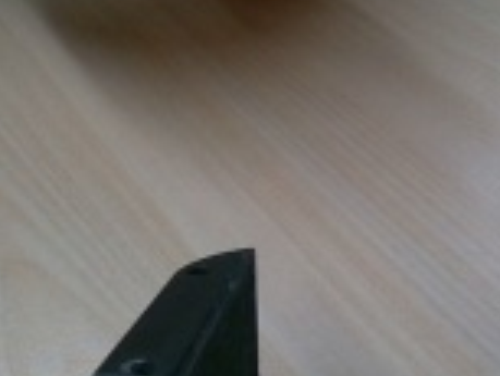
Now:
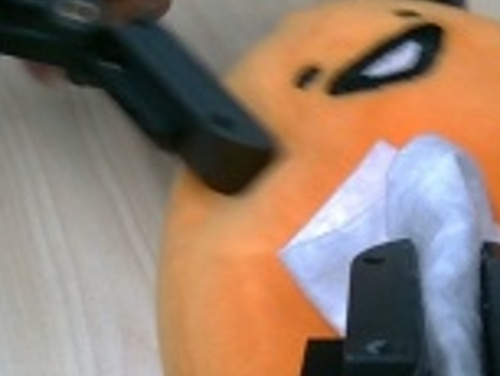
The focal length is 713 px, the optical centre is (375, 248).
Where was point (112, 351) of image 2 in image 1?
out of view
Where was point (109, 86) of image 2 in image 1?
moved
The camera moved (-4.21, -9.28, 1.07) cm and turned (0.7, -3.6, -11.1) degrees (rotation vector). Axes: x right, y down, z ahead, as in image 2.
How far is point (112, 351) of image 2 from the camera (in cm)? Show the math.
Same point in image 1: out of view, so can't triangulate
Depth by eye ~ 21.1 cm
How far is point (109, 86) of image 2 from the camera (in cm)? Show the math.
Same point in image 1: it moved, so can't triangulate
Depth by eye ~ 14.5 cm
